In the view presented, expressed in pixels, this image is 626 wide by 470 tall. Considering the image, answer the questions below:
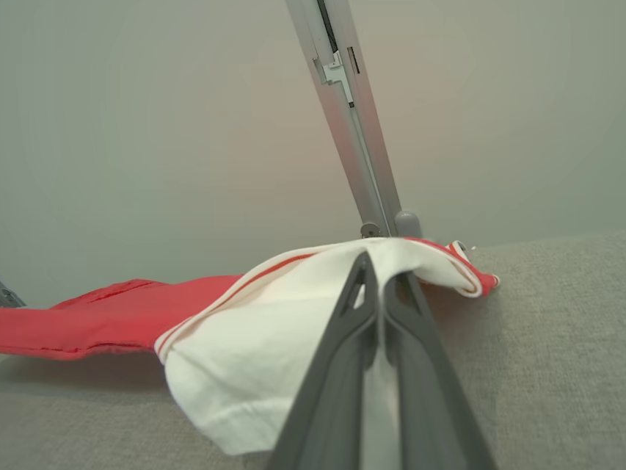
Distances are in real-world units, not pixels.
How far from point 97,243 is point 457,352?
766 millimetres

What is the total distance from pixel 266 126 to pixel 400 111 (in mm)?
189

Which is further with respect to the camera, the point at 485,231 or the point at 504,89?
the point at 485,231

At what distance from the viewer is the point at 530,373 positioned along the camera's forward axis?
144 mm

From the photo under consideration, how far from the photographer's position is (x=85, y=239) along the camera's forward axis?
0.761 m

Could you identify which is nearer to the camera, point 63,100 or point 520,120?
point 520,120

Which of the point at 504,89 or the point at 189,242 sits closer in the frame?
the point at 504,89

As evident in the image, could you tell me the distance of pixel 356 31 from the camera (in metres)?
0.422

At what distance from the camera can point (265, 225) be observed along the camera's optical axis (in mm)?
616

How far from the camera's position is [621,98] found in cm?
36.2

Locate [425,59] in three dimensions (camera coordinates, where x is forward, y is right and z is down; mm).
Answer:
(413, 133, -210)

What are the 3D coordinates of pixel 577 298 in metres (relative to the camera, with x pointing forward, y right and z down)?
(0.167, 0.135, 0.033)

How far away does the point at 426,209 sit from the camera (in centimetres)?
51.9

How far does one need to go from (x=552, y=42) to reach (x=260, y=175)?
0.418m

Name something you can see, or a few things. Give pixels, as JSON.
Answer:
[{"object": "white panel", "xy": [244, 352]}]

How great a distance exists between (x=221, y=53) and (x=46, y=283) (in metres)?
0.713

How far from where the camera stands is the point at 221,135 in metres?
0.548

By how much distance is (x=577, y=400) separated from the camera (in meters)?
0.127
